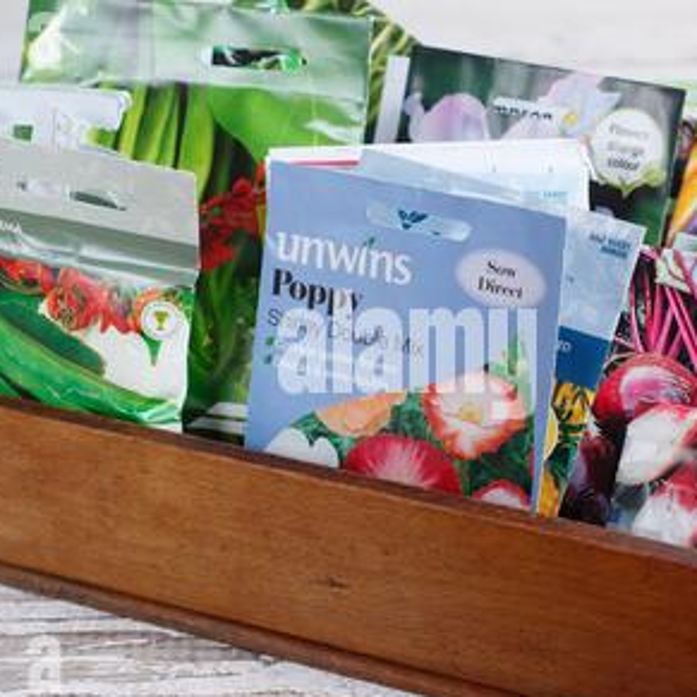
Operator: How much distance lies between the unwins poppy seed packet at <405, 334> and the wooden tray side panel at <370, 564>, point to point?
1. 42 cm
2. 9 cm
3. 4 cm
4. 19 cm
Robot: 2.
